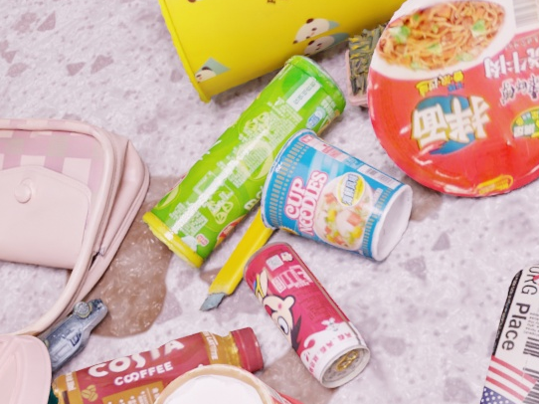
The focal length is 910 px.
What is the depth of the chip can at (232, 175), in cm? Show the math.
Opposite edges: (326, 73), (166, 246)
True size parallel to the image plane ~ 22.2 cm
Apparent size = sqrt((326 - 166)**2 + (246 - 73)**2) = 236 px
Distance from the camera = focal length * true size / apparent size = 910 * 22.2 / 236 = 85.6 cm
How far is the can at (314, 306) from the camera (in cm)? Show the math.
Opposite edges: (257, 252), (354, 378)
True size parallel to the image plane ~ 13.8 cm
Apparent size = sqrt((354 - 257)**2 + (378 - 252)**2) = 159 px
Distance from the camera = focal length * true size / apparent size = 910 * 13.8 / 159 = 79.0 cm
